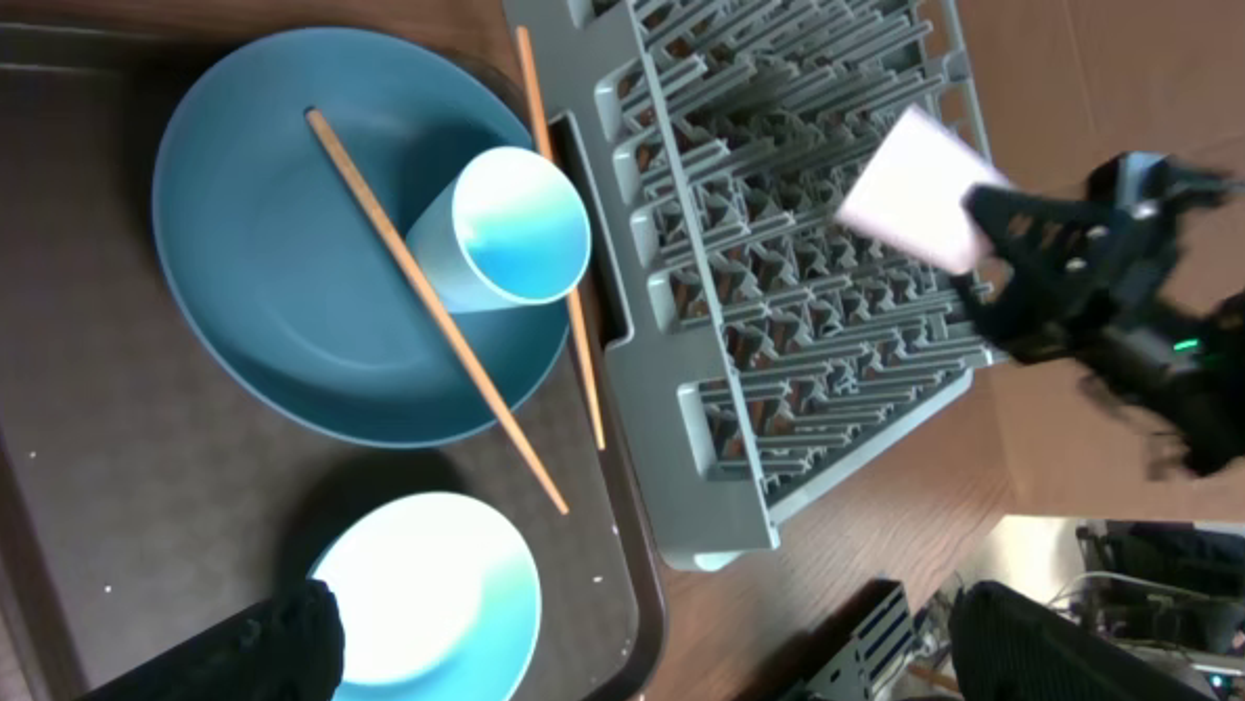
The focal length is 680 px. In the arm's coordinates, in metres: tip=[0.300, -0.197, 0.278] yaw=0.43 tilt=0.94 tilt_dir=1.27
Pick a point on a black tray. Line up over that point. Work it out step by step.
Black tray: pixel (164, 499)
Spot straight below the gripper: (214, 537)
Offset right in the image ≈ -0.020 m
Offset up in the image ≈ 0.017 m
Image right, in the arm's axes = (cos(yaw), sin(yaw)) = (cos(0.43), sin(0.43)) = (0.909, 0.417)
Image up, in the arm's axes = (-sin(yaw), cos(yaw)) = (-0.417, 0.909)
Move = offset right × image right + offset up × image up = -0.020 × (0.909, 0.417) + 0.017 × (-0.417, 0.909) = (-0.025, 0.007) m
New position = tip + move = (0.300, -0.197) + (-0.025, 0.007) = (0.275, -0.190) m
Length of the move = √((-0.025)² + 0.007²) = 0.026 m
Lined up before moving (within 0.02 m)? 0.026 ≥ 0.02, so no
